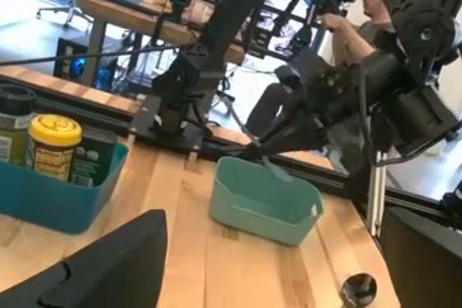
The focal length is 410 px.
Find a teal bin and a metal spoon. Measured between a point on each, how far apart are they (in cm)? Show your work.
Teal bin: pixel (290, 203), depth ~ 63.7 cm
Metal spoon: pixel (358, 292), depth ~ 50.3 cm
Offset in the image plane ~ 11.7 cm
Depth offset = 63.7 - 50.3 = 13.4 cm
Total distance = sqrt(offset in the image plane**2 + depth offset**2) = sqrt(11.7**2 + 13.4**2) = 17.8 cm
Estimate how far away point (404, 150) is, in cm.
50.2
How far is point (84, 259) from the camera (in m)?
0.075
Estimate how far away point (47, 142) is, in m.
0.405
